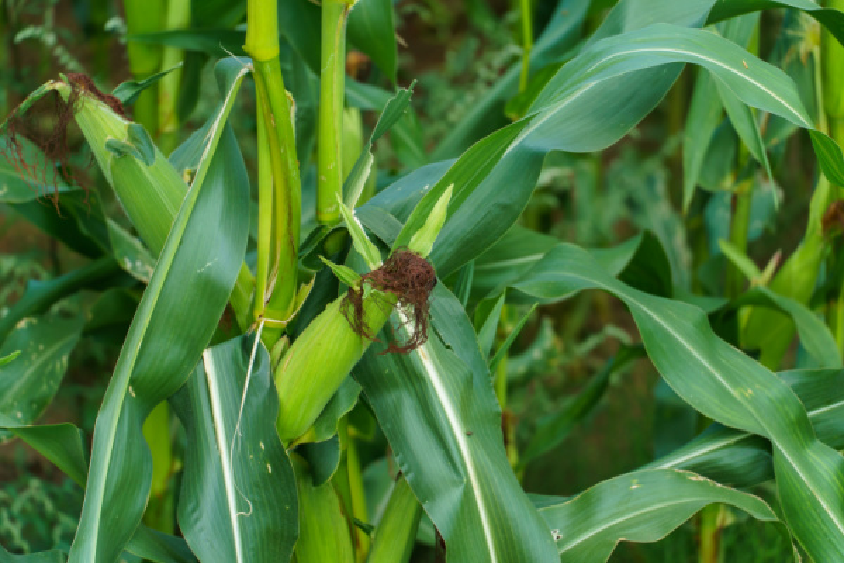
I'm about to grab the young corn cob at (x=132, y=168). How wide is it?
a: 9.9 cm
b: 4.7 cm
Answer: b
